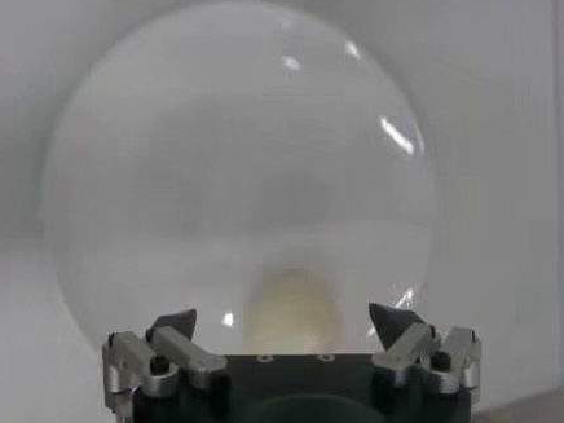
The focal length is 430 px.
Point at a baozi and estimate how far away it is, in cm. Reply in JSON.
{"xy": [291, 311], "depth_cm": 33.4}
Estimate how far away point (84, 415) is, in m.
0.31
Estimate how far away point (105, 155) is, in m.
0.30
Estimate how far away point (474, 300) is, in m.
0.42
